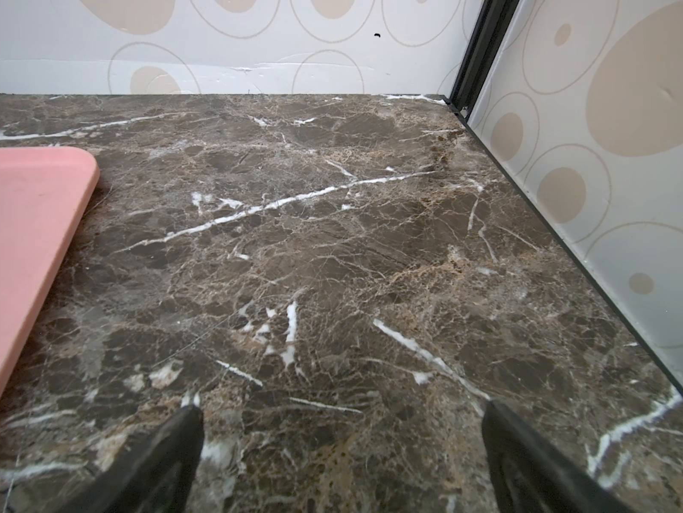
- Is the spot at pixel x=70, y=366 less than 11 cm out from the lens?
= No.
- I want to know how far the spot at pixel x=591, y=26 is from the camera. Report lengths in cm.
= 27.5
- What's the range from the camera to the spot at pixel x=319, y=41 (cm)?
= 36.5
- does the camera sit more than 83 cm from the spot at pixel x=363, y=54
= No.
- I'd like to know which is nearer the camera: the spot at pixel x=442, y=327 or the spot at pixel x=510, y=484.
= spot at pixel x=510, y=484
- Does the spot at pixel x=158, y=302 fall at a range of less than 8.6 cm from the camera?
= No.
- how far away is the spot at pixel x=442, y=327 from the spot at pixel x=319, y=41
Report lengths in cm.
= 36.0
